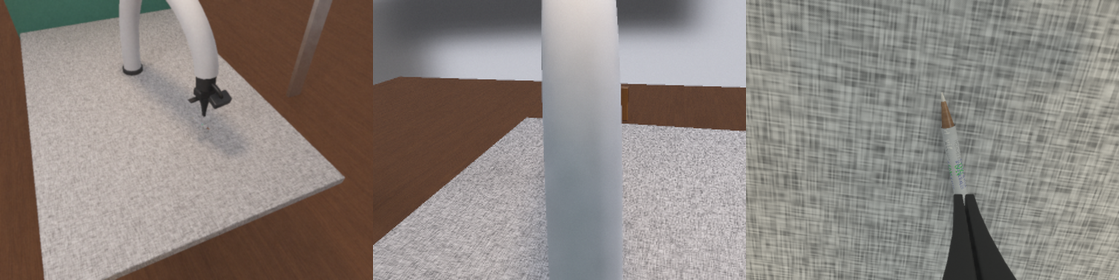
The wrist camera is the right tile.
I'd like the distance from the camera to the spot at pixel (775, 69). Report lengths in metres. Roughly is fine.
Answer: 0.14 metres.
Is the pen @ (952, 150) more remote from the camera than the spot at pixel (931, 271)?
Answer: No.
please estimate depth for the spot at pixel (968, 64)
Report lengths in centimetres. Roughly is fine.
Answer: 14 centimetres.
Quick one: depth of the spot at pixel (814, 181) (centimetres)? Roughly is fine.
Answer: 16 centimetres.
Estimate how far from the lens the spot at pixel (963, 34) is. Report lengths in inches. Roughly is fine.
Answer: 5 inches.
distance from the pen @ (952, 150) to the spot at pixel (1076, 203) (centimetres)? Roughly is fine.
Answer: 8 centimetres.
